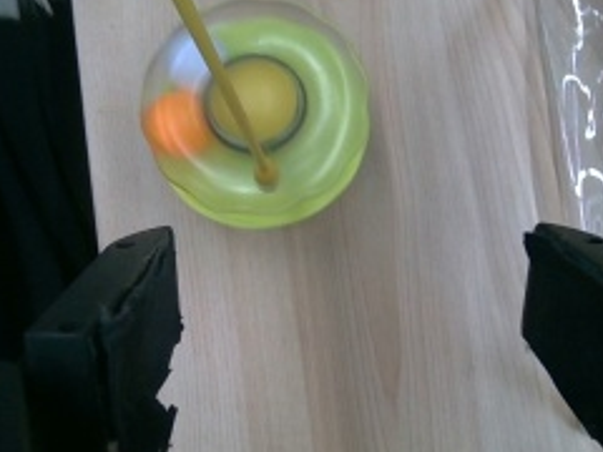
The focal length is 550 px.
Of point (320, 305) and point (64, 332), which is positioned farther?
point (320, 305)

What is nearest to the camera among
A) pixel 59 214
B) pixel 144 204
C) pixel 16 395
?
pixel 16 395

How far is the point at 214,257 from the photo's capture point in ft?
0.822

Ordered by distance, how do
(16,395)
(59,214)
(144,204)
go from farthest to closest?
1. (59,214)
2. (144,204)
3. (16,395)

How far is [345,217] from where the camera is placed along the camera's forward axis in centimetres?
25.6

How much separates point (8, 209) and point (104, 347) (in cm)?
29.1

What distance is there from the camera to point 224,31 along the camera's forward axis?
19.8 cm

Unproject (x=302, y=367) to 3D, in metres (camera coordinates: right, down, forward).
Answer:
(0.001, 0.064, 0.249)

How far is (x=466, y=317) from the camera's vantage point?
0.838ft

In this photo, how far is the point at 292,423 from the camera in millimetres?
247

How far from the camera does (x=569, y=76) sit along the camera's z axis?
0.267 meters

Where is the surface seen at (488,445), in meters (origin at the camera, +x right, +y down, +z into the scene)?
(0.087, 0.102, 0.252)

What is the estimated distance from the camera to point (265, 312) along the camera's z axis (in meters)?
0.250

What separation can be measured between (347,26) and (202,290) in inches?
5.65

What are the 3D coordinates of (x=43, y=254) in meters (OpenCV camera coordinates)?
(-0.151, 0.017, 0.322)

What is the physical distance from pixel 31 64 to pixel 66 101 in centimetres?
3.0

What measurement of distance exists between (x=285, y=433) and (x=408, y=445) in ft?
0.186

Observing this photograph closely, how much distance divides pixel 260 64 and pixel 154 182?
86 millimetres

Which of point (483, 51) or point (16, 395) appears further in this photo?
point (483, 51)

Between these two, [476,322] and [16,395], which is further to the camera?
[476,322]

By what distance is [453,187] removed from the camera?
260mm

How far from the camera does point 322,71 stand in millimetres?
196
